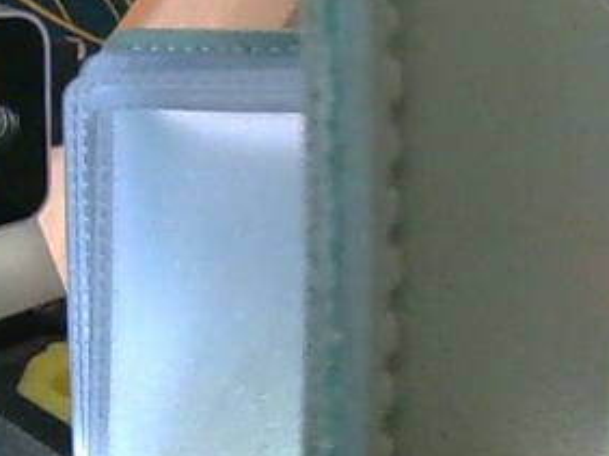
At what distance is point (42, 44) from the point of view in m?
0.17

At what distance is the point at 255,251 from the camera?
0.263ft

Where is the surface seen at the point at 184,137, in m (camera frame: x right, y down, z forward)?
(-0.011, -0.009, 0.083)

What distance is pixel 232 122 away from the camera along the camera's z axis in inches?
3.11

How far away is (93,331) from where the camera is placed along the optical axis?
93 mm

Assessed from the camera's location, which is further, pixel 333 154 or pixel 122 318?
pixel 122 318

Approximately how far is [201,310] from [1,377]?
73 millimetres

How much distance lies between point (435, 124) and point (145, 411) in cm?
5.0

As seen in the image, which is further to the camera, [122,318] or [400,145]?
[122,318]

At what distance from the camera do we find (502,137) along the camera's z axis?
64mm

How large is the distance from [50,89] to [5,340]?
1.94 inches

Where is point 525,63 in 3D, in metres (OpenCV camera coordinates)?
(0.017, -0.013, 0.065)

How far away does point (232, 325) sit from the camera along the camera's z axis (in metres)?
0.08

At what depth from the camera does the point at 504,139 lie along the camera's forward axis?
2.52 inches

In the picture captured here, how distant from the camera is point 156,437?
90mm

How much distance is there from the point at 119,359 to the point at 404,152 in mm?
49

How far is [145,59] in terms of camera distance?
0.278 ft

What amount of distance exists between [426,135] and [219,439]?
1.73 inches

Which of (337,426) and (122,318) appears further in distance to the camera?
(122,318)

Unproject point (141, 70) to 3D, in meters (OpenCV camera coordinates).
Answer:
(-0.016, -0.015, 0.085)
